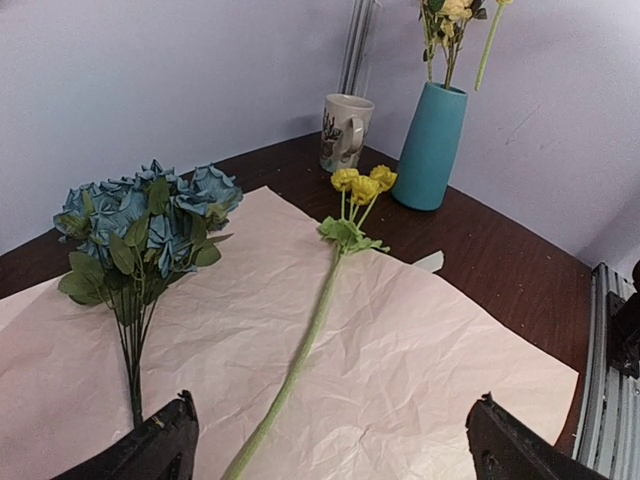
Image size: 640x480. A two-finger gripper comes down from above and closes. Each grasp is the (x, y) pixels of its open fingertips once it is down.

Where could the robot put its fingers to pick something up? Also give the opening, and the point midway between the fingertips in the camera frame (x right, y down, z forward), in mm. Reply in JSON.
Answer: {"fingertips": [[329, 180], [378, 200]], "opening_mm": 90, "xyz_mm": [39, -98, 543]}

